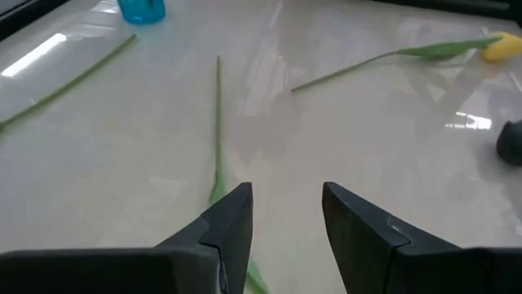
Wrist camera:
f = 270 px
**Question:** Along the tool's pointing axis, how far past the tip is the leaf @ (449,49)? A rough figure will do.
**Answer:** ~27 centimetres.

**Question:** Side offset from my fingertips to the green stem @ (341,72)? A rough figure will do.
**Answer:** 9 centimetres to the right.

**Question:** How far laterally do the gripper fingers have to travel to be aligned with the yellow tulip @ (501,50)? A rough figure will do.
**Answer:** 30 centimetres to the right.

**Question:** Say the move that gets the fingers lined up with the leaf @ (449,49). A rough figure will do.
**Answer:** 23 centimetres to the right, 6 centimetres up.

**Question:** For the gripper to line up with the yellow tulip @ (501,50), what vertical move in the tool frame is needed? A rough figure will do.
**Answer:** 6 centimetres up.

**Question:** Measured only along the gripper's pointing direction, how far away from the fingertips is the yellow tulip @ (501,50)? A rough figure will do.
**Answer:** ~27 centimetres.

**Question:** Is the gripper going to be short of the green stem @ (341,72) even after moving 18 centimetres in the direction it points?
**Answer:** Yes.

**Question:** camera view, up or down, to get the fingers pointed at the green stem @ (341,72)
**Answer:** Up.

